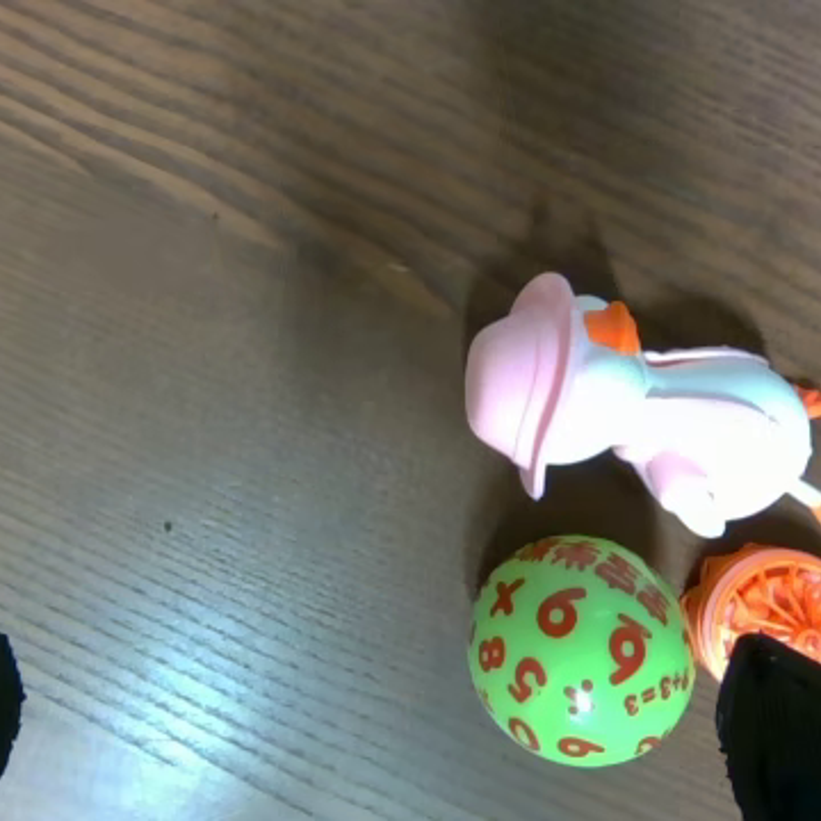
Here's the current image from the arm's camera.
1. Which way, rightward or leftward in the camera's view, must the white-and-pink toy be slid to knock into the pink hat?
Leftward.
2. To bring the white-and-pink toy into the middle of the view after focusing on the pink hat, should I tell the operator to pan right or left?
Right.
